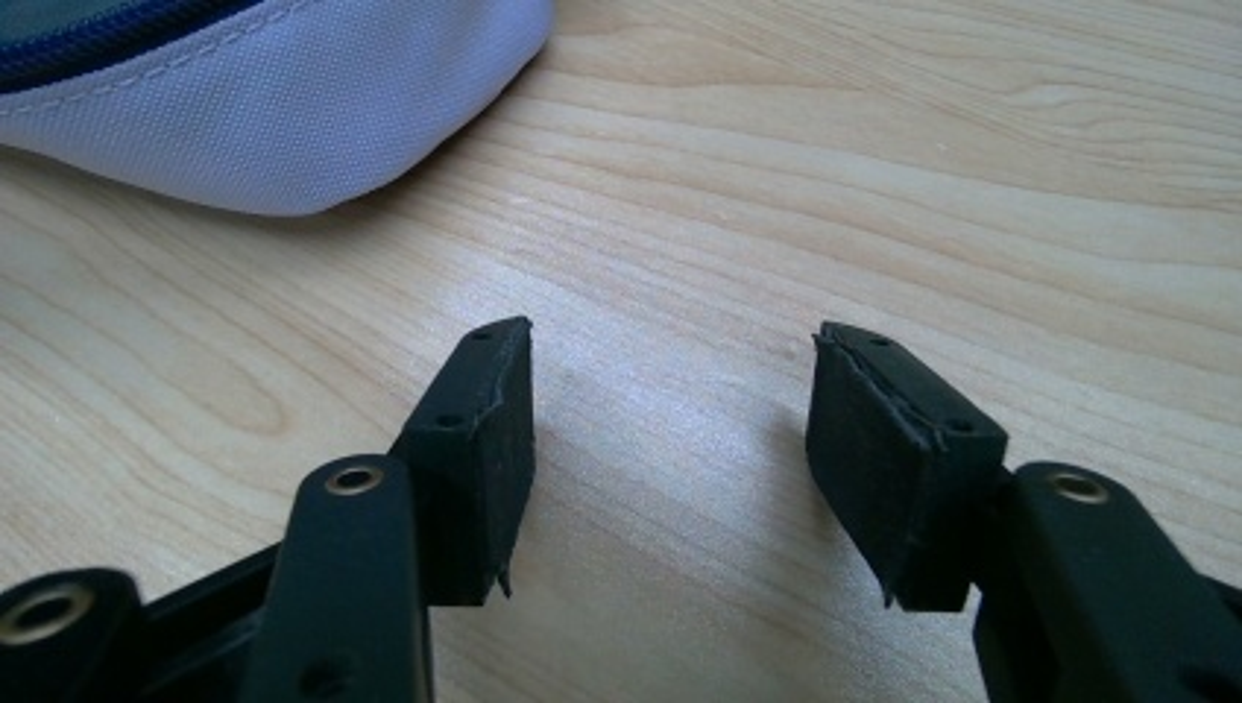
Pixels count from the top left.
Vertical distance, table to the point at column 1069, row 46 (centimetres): 0.0
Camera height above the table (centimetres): 10.2
